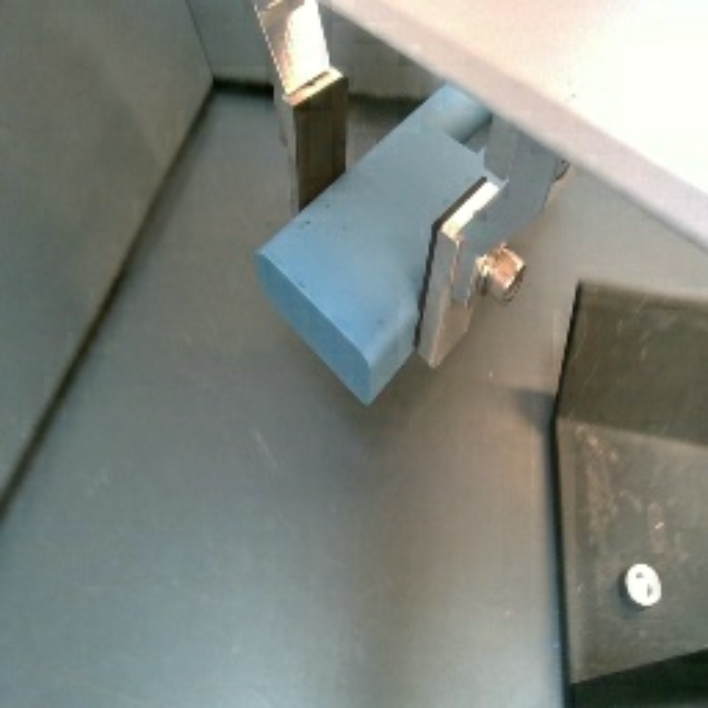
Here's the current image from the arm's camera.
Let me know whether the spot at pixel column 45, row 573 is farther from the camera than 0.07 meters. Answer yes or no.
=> Yes
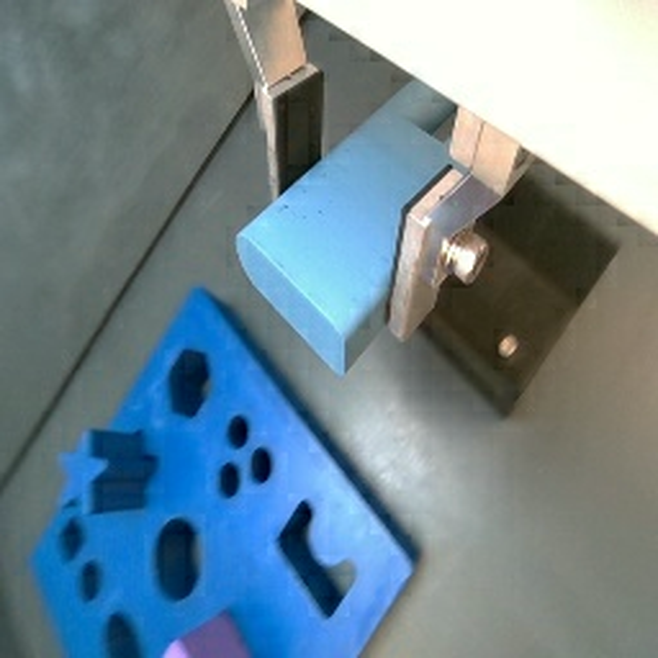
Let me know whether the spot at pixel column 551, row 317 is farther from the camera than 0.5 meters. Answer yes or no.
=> No
